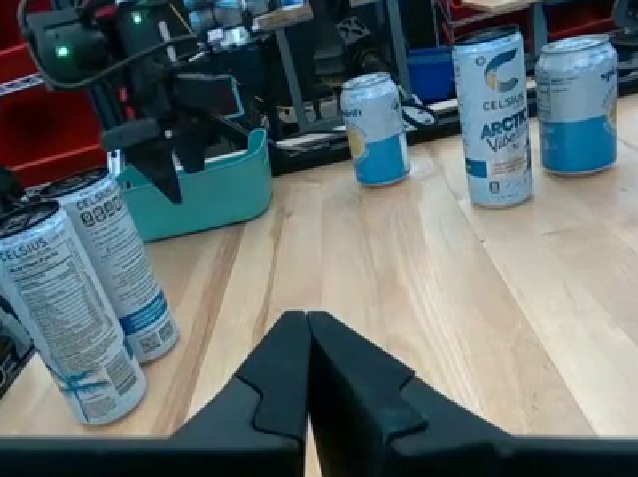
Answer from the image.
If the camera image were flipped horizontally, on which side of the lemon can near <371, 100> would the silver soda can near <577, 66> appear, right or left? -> left
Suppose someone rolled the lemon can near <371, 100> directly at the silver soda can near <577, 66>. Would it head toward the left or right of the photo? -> right
